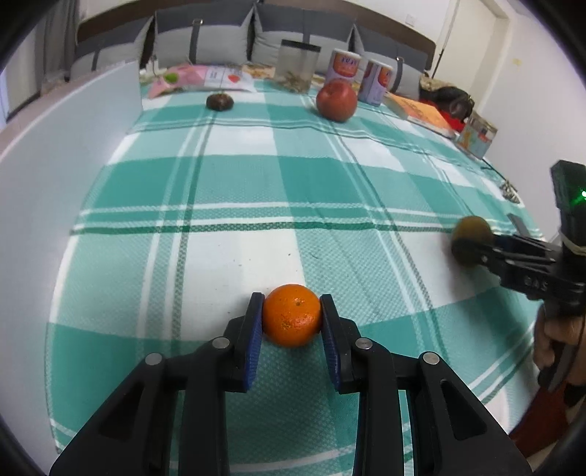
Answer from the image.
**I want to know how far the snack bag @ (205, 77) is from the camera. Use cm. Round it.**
32cm.

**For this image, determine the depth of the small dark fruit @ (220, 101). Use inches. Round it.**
11in.

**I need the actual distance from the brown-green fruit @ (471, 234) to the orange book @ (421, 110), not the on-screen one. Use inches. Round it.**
21in.

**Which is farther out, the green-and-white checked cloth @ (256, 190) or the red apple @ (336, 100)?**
The red apple.

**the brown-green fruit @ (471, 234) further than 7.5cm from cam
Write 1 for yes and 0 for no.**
1

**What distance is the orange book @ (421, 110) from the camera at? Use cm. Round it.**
48cm.

